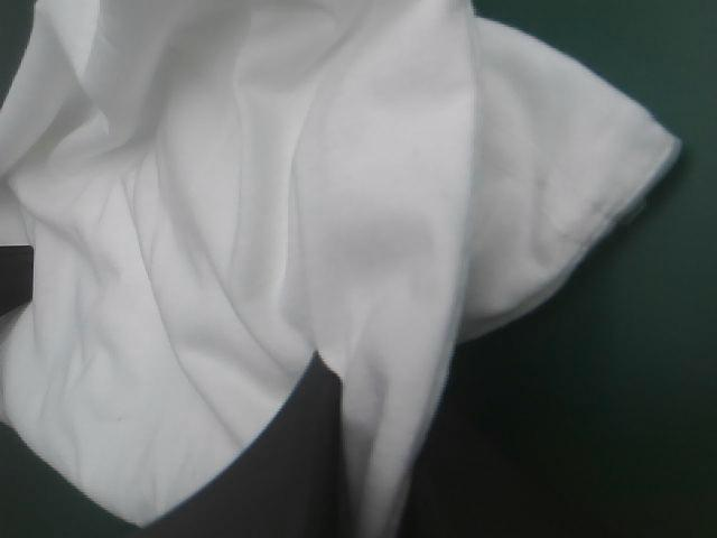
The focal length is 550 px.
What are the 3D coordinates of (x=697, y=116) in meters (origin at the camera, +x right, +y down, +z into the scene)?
(0.058, -0.022, 0.096)

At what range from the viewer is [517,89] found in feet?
0.378

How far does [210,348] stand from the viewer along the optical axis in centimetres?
16.1

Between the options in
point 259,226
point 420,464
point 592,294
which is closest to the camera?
point 420,464

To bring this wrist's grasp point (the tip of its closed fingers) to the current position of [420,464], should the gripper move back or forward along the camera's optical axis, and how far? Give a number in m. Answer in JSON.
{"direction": "back", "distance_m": 0.045}

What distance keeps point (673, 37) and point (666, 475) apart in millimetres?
77

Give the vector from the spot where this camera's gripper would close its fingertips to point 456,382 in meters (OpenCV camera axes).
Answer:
(0.021, -0.001, 0.002)

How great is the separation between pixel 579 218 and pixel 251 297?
0.085m

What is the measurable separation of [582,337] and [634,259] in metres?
0.018

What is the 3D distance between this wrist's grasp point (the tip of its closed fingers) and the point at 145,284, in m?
0.101

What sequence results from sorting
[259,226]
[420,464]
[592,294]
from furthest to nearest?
1. [259,226]
2. [592,294]
3. [420,464]

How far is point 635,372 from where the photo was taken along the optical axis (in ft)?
0.328

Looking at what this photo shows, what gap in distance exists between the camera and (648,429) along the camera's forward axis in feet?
0.323

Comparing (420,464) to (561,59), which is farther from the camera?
(561,59)

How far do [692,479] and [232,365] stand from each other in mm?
110

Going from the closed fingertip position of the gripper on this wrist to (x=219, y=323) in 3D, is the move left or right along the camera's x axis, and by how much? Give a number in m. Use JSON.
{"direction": "left", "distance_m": 0.041}

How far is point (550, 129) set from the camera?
11.1 centimetres

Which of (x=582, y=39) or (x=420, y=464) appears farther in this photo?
(x=582, y=39)

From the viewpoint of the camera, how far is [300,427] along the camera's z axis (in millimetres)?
86

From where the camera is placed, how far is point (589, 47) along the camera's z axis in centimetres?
10.9

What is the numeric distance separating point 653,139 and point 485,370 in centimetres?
5.6

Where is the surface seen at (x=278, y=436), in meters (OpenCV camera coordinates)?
(-0.012, 0.029, 0.084)

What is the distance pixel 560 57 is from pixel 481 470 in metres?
0.079

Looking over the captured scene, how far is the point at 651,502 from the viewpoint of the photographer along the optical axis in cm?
9.8

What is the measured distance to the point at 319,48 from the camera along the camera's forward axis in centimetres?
14.9

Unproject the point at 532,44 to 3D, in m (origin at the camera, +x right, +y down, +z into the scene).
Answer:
(0.036, -0.040, 0.114)
